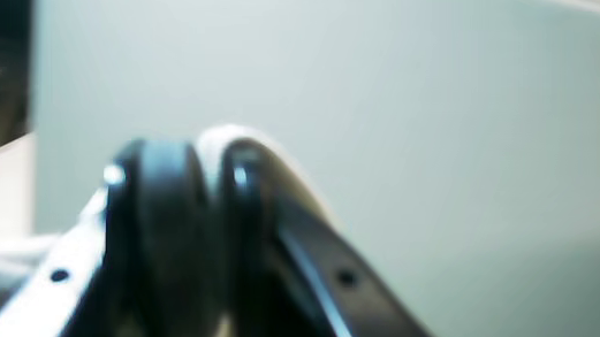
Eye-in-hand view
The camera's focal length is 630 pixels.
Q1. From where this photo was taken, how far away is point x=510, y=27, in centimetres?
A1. 51.7 cm from the camera.

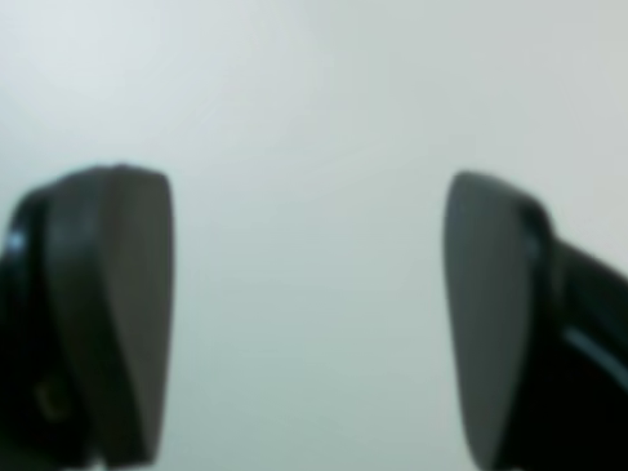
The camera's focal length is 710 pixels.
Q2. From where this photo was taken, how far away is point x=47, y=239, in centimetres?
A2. 8.0 cm from the camera.

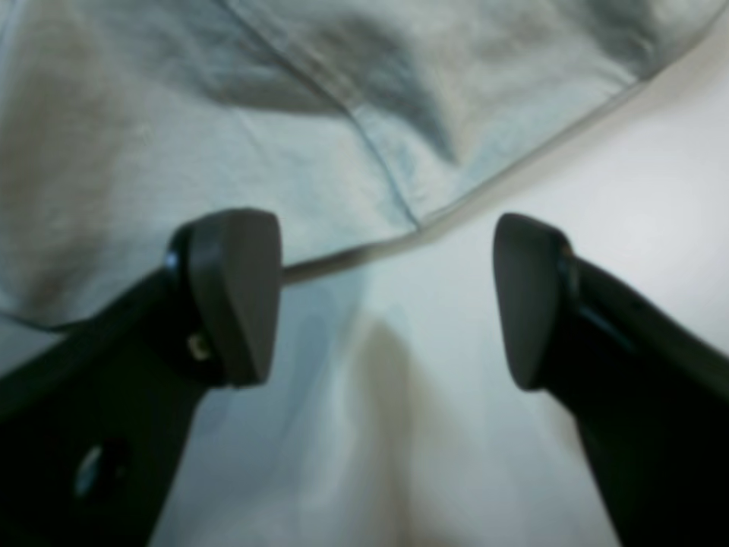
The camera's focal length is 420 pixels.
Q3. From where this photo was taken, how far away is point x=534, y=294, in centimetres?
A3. 8.0 cm from the camera.

